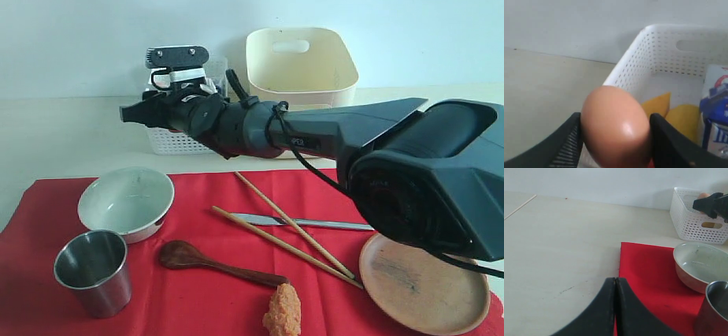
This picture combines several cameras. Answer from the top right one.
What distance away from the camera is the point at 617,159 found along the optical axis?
3.60 inches

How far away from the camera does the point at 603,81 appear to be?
32.2cm

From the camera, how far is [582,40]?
13.92 inches

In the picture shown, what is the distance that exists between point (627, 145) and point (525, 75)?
0.361 m

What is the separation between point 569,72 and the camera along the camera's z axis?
0.364 m

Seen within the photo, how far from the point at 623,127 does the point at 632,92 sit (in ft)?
0.506

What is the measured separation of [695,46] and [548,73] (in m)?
0.290

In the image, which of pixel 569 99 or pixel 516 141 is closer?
pixel 516 141

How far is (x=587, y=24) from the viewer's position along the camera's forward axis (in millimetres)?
321

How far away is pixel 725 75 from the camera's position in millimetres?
150

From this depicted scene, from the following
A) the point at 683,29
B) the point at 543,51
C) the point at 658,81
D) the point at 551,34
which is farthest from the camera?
the point at 543,51

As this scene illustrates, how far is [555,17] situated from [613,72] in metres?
0.220

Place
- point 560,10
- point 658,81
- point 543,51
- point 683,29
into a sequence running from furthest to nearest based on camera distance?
point 543,51, point 560,10, point 658,81, point 683,29

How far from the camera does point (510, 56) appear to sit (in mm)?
461

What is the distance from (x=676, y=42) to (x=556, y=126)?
0.729ft

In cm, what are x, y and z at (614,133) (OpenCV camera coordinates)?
(0.0, 2.9, 9.0)

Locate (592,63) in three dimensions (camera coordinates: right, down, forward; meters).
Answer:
(-0.050, -0.031, 0.374)

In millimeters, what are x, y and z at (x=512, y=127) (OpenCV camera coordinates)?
(-164, 80, 278)

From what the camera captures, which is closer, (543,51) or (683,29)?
(683,29)

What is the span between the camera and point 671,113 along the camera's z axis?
0.615 feet

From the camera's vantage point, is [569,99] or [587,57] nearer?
[569,99]

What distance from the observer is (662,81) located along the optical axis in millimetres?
287

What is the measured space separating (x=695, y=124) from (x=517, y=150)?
0.770 ft
